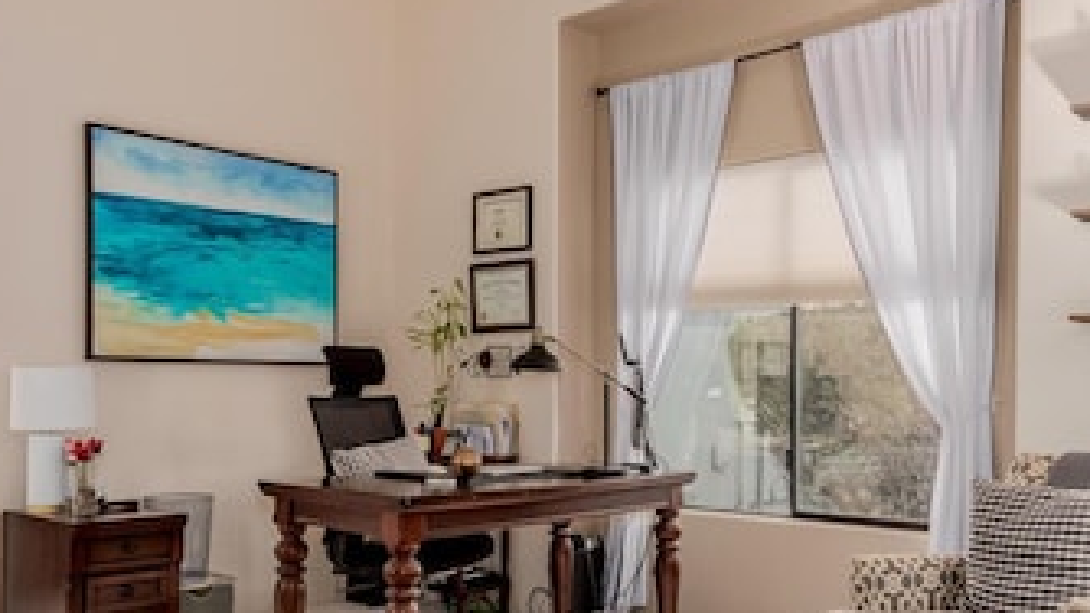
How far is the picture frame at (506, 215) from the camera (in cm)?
510.5
